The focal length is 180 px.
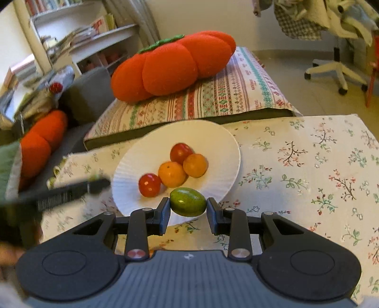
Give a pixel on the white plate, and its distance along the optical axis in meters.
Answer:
(220,140), 0.280 meters

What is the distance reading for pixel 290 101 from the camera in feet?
2.892

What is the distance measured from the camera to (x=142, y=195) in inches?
10.12

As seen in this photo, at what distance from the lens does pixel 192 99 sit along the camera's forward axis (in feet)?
1.199

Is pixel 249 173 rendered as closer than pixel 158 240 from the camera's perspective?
No

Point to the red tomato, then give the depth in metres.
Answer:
(149, 185), 0.250 metres

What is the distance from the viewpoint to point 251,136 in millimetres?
310

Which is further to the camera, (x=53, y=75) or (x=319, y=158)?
(x=53, y=75)

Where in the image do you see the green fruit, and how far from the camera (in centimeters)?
(187,202), 13.4 centimeters

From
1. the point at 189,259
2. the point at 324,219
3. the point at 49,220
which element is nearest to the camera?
the point at 189,259

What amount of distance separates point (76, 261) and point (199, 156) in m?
0.229

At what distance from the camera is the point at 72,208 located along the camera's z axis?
12.72 inches

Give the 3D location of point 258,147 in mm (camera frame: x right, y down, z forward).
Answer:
(123, -22, 292)

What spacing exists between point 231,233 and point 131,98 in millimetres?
408

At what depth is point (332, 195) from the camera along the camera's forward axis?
186 mm

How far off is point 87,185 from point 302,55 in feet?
6.724

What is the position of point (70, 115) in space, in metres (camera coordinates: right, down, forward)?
(-0.469, -0.182, 0.577)

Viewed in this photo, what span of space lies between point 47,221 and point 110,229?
1.330 feet

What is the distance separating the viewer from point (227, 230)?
95 mm

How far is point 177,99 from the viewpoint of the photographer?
0.384 m
